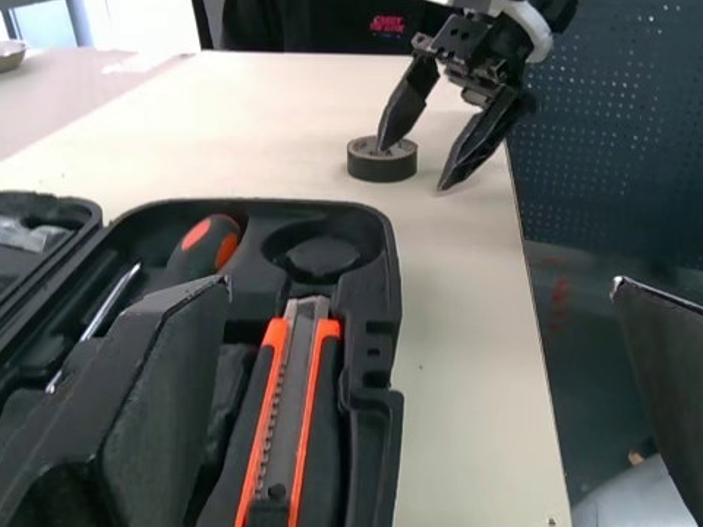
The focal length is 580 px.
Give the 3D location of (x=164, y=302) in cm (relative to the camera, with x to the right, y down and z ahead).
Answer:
(-2.6, 0.6, 8.3)

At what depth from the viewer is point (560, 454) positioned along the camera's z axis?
0.632ft

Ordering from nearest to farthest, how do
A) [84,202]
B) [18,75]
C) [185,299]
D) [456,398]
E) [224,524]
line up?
[185,299] < [224,524] < [456,398] < [84,202] < [18,75]

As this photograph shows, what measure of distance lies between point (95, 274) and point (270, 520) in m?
0.151

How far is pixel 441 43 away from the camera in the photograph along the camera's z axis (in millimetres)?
357

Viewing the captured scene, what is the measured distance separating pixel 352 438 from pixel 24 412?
0.340 ft

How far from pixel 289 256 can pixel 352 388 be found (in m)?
0.106

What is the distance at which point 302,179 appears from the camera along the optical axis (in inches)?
15.85

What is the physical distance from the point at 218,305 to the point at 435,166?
33.5 cm

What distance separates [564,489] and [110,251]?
215mm

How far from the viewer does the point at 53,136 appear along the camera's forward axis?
1.601ft

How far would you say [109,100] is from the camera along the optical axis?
589mm

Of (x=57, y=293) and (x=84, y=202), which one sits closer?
(x=57, y=293)

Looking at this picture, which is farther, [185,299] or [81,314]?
[81,314]

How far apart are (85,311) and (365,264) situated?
0.393ft

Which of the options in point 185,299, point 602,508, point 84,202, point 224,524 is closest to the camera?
point 185,299

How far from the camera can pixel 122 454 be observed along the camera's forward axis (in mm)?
62

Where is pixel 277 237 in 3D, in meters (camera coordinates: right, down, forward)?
(-0.036, -0.012, 0.287)

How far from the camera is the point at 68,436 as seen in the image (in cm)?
6.0

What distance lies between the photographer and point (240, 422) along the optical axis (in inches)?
7.13

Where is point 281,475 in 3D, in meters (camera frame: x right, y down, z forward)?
(-0.020, 0.060, 0.164)

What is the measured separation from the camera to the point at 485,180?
390mm
